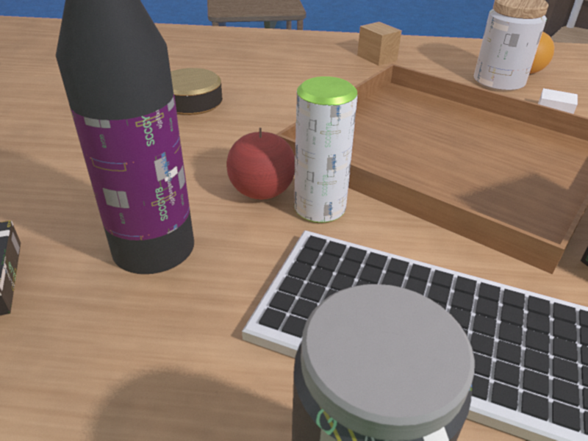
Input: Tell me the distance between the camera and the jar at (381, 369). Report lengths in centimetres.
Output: 20.1
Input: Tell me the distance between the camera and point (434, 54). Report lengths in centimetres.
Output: 87.4
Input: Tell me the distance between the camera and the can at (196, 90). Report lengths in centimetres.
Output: 66.4
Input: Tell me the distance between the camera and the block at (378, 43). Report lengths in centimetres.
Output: 81.2
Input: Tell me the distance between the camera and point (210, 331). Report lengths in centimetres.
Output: 39.9
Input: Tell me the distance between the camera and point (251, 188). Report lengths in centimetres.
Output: 50.3
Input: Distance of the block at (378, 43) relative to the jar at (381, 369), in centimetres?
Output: 70.7
